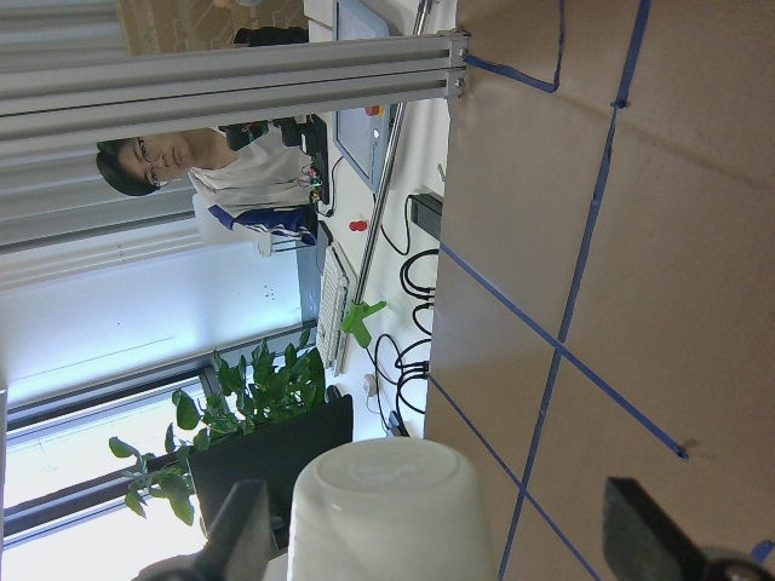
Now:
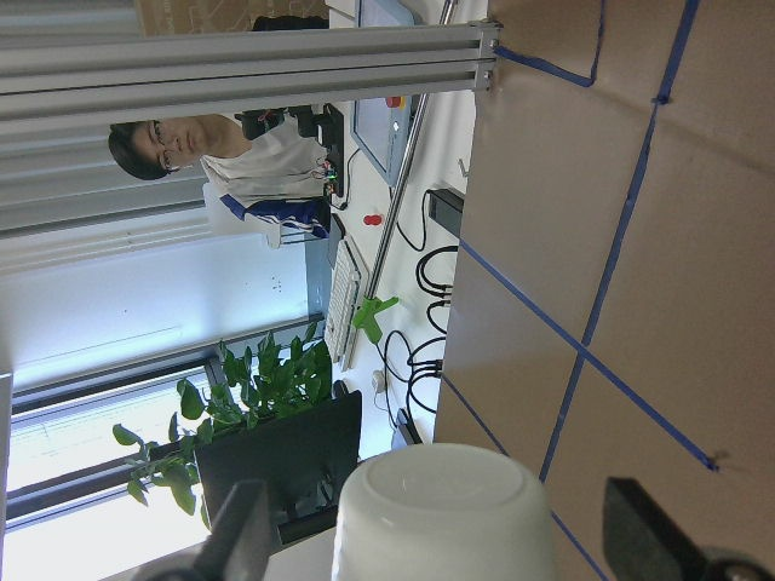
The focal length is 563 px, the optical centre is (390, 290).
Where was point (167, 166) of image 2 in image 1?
[155, 182]
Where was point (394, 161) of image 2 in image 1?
[375, 168]
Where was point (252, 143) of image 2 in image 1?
[238, 153]
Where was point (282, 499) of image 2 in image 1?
[277, 504]
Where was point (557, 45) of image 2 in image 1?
[522, 53]
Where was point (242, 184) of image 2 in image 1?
[230, 194]
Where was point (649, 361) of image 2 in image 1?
[620, 355]
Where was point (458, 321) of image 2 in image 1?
[442, 322]
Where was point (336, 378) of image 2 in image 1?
[328, 383]
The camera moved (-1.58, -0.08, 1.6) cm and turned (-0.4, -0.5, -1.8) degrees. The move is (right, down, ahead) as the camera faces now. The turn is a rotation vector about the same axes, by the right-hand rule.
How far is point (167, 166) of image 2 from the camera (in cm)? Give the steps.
In image 1: (155, 182)
Lens distortion: small
With the camera's turn undone = (155, 182) rotated by (0.4, 0.5, 1.8) degrees = (164, 171)
Shift in y = 171 - 166 = 5 px, too small to triangulate
Depth ≈ 136.7 cm
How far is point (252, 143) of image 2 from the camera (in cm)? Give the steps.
In image 1: (238, 153)
Lens distortion: small
With the camera's turn undone = (238, 153) rotated by (0.4, 0.5, 1.8) degrees = (247, 145)
Shift in x = 247 - 252 = -5 px, too small to triangulate
Depth ≈ 145.5 cm
